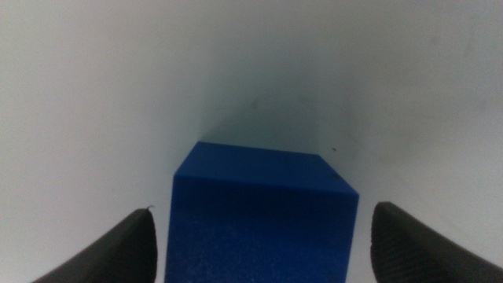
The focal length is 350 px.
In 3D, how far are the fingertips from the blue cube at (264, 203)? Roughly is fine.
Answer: About 2 cm straight-line.
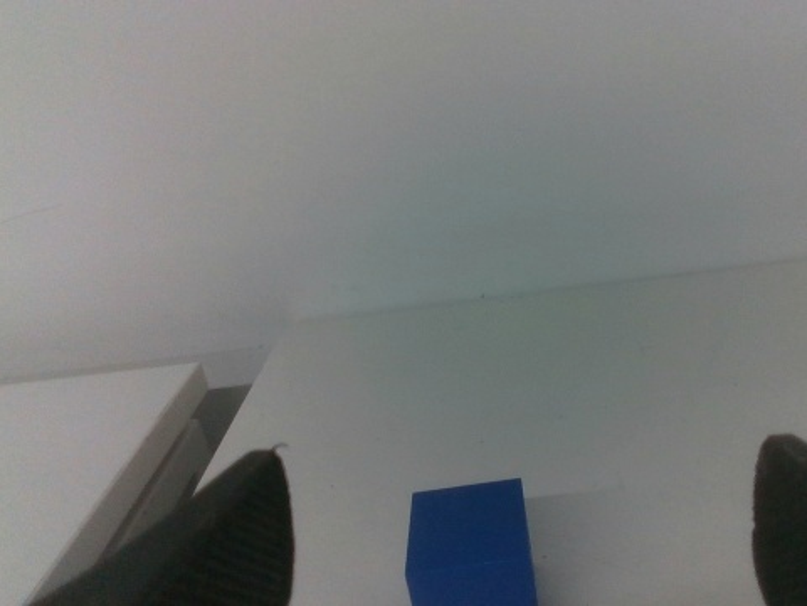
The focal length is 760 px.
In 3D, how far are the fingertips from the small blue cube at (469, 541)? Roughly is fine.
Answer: About 21 cm straight-line.
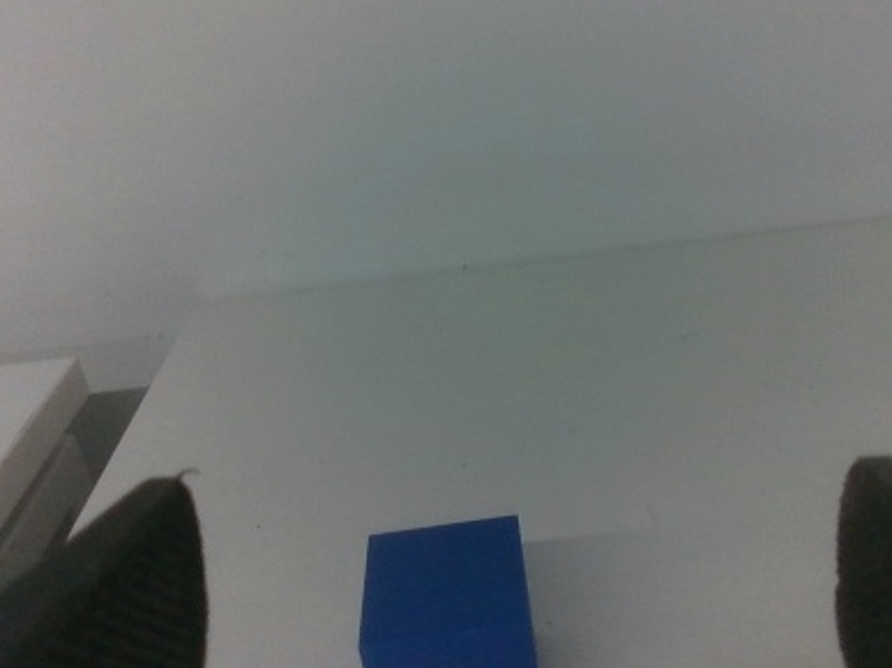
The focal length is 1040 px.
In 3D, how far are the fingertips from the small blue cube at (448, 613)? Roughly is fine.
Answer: About 20 cm straight-line.
